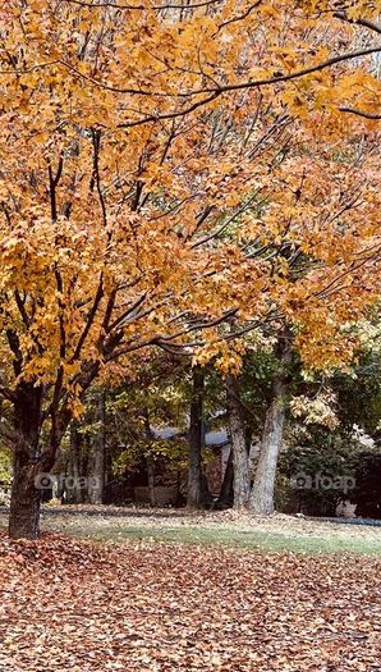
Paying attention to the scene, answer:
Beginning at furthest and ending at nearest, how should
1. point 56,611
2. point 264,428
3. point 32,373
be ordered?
point 264,428
point 32,373
point 56,611

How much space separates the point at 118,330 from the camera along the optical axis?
448 inches

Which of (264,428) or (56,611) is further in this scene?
(264,428)

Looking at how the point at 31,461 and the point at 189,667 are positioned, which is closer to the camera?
the point at 189,667

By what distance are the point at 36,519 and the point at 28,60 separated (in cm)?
664

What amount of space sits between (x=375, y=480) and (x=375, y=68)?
16.3m

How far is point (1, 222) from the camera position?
10.5 m

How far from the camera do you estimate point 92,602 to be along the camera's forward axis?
9508 millimetres

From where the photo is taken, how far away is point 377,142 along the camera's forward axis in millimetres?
14312

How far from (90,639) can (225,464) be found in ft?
79.1

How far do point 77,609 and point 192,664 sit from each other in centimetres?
220

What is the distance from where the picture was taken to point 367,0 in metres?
5.25

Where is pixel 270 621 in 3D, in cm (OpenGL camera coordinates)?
(82, -296, -912)

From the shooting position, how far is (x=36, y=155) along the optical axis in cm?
997

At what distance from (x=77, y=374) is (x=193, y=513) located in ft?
43.1

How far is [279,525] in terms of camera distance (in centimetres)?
2077

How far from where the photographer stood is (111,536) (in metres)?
15.8

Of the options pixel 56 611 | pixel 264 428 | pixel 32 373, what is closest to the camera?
pixel 56 611

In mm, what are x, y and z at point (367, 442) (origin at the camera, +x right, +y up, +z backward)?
(5204, -3178, -26577)

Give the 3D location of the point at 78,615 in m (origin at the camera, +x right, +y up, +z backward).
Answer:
(-1.13, -2.83, -8.85)

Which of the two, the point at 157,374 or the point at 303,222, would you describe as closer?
the point at 303,222

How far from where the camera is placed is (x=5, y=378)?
1201cm

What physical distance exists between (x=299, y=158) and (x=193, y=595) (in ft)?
19.9
